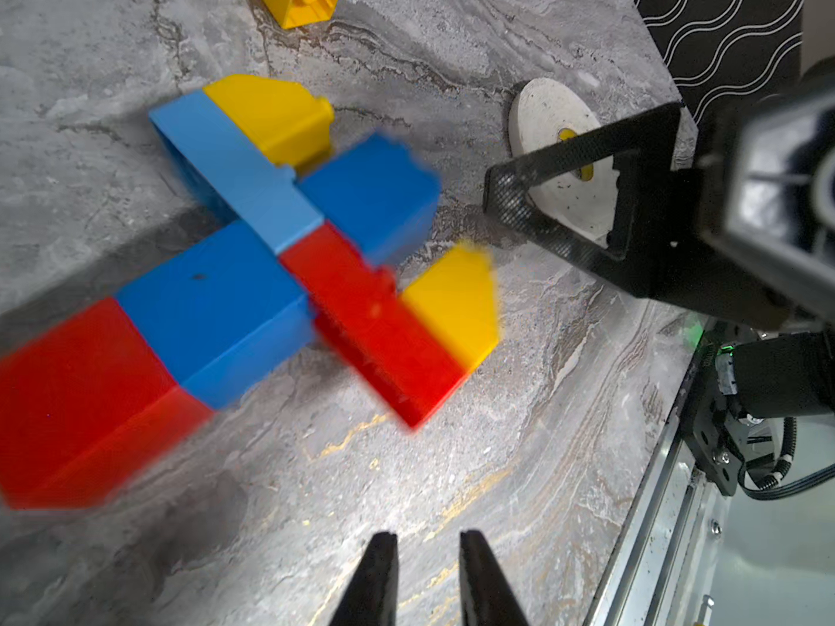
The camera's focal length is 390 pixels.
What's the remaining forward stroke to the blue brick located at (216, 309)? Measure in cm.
3.9 centimetres

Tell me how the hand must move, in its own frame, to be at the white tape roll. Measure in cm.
8.7 centimetres right, 9.4 centimetres up, 27.0 centimetres forward

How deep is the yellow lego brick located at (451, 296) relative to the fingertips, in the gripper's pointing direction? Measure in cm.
5.4 centimetres

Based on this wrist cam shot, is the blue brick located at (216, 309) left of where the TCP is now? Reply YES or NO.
YES

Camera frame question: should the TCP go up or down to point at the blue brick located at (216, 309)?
Up

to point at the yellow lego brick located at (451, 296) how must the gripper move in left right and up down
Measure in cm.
0.6 centimetres right, 4.1 centimetres up

